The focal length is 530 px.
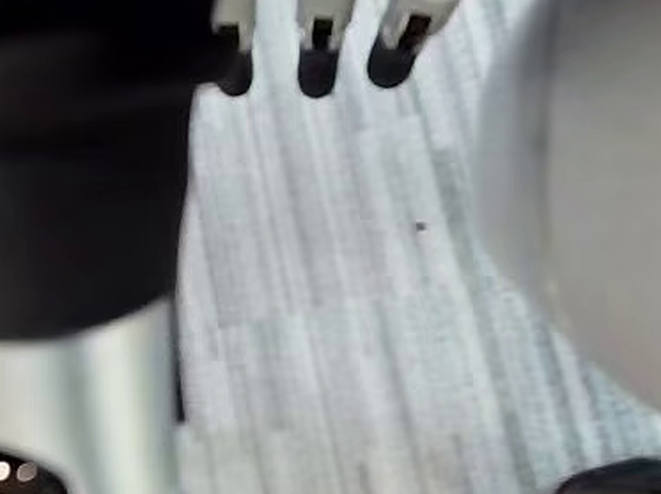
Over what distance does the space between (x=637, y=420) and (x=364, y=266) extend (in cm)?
29.8

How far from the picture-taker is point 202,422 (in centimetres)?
68.6

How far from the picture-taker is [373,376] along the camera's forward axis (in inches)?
25.33

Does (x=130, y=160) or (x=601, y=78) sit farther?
(x=601, y=78)

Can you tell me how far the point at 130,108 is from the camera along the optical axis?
55 mm

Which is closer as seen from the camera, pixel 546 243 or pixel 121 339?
pixel 121 339

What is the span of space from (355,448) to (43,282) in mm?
623

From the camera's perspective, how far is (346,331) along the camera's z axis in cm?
65.1

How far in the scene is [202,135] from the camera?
0.707 metres

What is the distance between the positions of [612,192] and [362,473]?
22.30 inches

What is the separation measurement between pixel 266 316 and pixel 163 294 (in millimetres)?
607

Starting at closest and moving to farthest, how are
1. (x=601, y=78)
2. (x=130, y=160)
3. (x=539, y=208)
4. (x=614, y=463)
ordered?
(x=130, y=160), (x=601, y=78), (x=539, y=208), (x=614, y=463)

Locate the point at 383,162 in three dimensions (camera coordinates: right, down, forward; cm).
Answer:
(6.1, -10.2, 65.1)

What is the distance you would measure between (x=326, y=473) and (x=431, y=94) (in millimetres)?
459

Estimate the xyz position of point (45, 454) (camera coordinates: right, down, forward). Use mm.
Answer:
(-43, 32, 77)

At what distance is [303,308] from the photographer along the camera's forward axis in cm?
66.5

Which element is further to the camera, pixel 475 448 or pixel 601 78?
pixel 475 448

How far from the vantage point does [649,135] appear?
5.16 inches

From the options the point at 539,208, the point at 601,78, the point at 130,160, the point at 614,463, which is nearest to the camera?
the point at 130,160

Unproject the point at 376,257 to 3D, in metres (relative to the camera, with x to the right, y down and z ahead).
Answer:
(0.051, 0.012, 0.648)

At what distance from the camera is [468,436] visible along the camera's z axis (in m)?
0.620

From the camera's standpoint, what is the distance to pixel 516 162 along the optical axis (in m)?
0.178

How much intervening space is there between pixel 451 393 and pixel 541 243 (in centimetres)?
47.5
